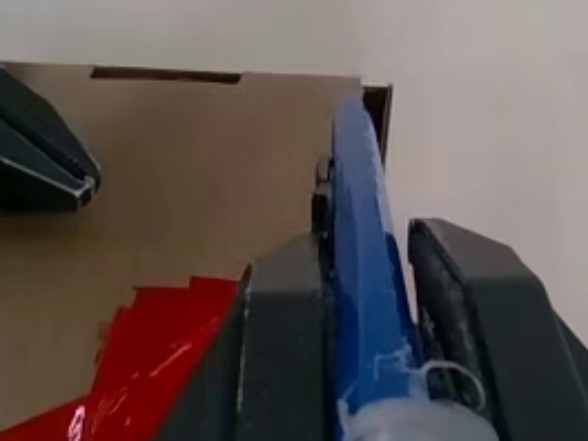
[request] am i right that the surface at (x=114, y=201) is further from camera than the surface at (x=377, y=330)
True or false?
[reply] True
[request] Is the surface at (x=16, y=430) located more distant from the camera compared to the surface at (x=466, y=353)? True or false?
[reply] True
[request] Now find how far the surface at (x=114, y=201) is from the surface at (x=377, y=330).
[reply] Approx. 4.6 inches
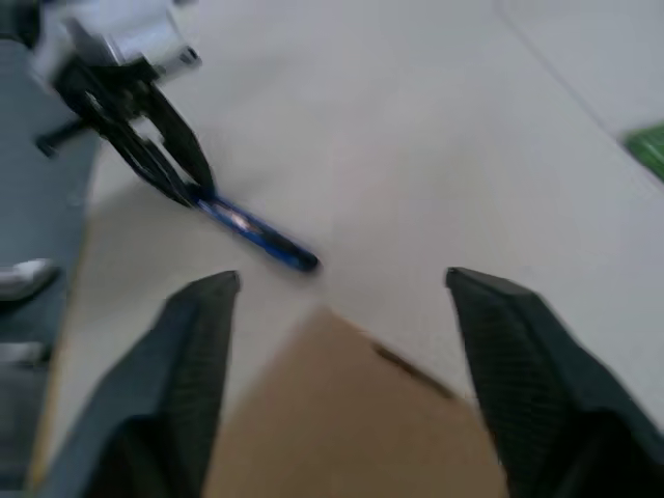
[request] am i right that the surface at (x=114, y=84) is further from camera than the surface at (x=570, y=83)
True or false?
[reply] False
[request] Is the surface at (x=259, y=256) located more distant from the camera compared to the surface at (x=555, y=317)? True or false?
[reply] True
[request] Now find how far the surface at (x=570, y=83) is from the surface at (x=259, y=256).
[reply] Approx. 12.2 inches
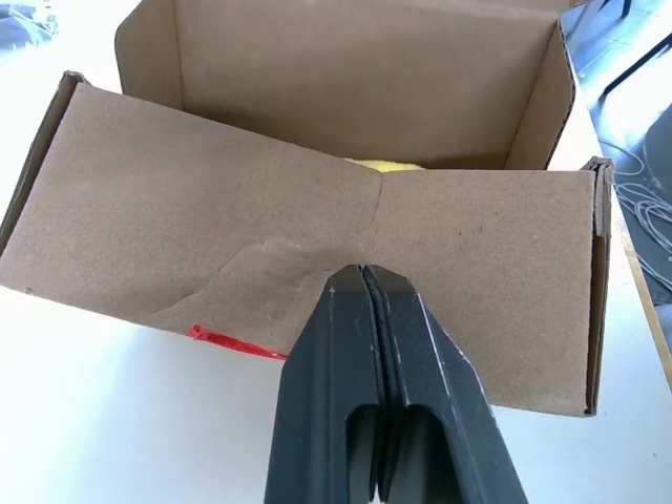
[request] am i right that the surface at (x=599, y=316) is further from camera than the surface at (x=242, y=96)
True or false?
[reply] False
[request] Is the surface at (x=165, y=74) located more distant from the camera compared to the surface at (x=100, y=145)? True or false?
[reply] True
[request] Now find how far the surface at (x=376, y=268) is from the surface at (x=242, y=96).
[reply] Approx. 6.5 inches
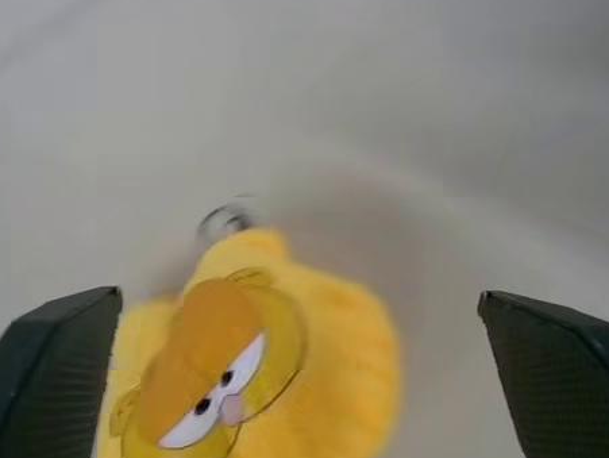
[request] am i right that the surface at (x=238, y=276) is further from camera than the surface at (x=104, y=350)
True or false?
[reply] True
[request] Now find how far the surface at (x=203, y=439) is from the surface at (x=222, y=414).
[reply] Approx. 0.3 inches
